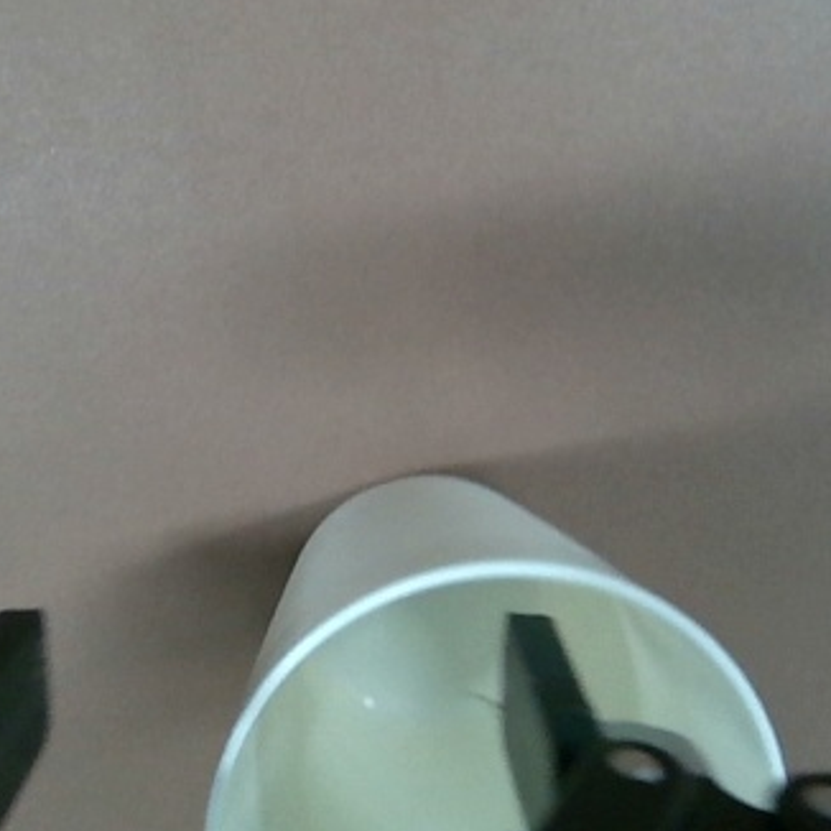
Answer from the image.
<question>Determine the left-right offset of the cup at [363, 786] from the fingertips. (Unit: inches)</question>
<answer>Right: 0.6 in.</answer>
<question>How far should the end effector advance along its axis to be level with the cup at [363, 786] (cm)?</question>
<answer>2.6 cm.</answer>
